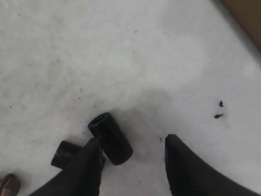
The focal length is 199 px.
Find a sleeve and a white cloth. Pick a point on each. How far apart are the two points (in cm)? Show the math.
Sleeve: at (110, 138), depth ≈ 13.5 cm
White cloth: at (122, 49), depth ≈ 13.6 cm
Gap in the image plane ≈ 6.1 cm
Depth gap = 13.6 − 13.5 = 0.1 cm
Total distance = √(gap in the image plane² + depth gap²) = √(6.1² + 0.1²) = 6.1 cm
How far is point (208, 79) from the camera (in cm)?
14.6
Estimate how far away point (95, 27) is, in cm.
13.2
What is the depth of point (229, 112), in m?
0.153
